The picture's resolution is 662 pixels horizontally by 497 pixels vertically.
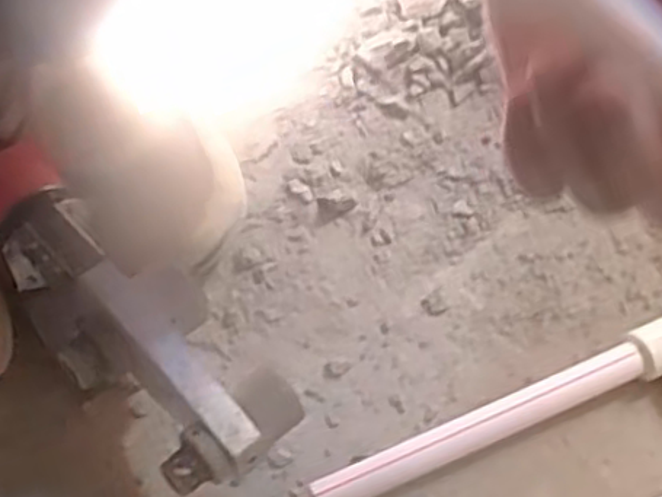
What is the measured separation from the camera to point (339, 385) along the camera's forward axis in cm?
52.6

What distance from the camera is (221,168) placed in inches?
21.50

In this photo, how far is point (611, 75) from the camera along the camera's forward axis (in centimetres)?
26.3

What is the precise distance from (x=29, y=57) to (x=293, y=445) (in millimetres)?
258

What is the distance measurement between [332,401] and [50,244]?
182mm

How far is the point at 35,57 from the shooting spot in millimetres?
491

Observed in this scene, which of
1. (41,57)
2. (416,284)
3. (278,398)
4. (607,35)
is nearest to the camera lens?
(607,35)

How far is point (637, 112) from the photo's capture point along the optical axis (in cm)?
26.4

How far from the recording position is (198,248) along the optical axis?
1.706ft

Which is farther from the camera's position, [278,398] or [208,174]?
[208,174]

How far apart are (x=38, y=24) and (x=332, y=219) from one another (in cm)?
21.1

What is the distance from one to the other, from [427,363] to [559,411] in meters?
0.080

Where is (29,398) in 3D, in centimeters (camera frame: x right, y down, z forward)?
(-17.1, 8.5, 50.3)

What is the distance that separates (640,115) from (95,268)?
28.0 centimetres

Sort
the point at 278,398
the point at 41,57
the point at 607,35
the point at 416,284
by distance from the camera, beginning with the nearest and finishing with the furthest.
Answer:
the point at 607,35, the point at 278,398, the point at 41,57, the point at 416,284

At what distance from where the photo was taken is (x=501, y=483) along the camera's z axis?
501mm

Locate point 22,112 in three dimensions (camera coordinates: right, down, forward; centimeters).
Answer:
(-17.2, -7.5, 49.9)

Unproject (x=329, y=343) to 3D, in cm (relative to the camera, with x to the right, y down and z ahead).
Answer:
(-0.1, 5.7, 54.0)

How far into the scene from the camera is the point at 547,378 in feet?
1.728

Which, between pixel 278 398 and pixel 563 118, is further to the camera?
pixel 278 398

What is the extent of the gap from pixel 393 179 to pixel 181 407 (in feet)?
0.787

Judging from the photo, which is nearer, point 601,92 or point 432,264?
point 601,92

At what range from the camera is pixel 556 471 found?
19.96 inches
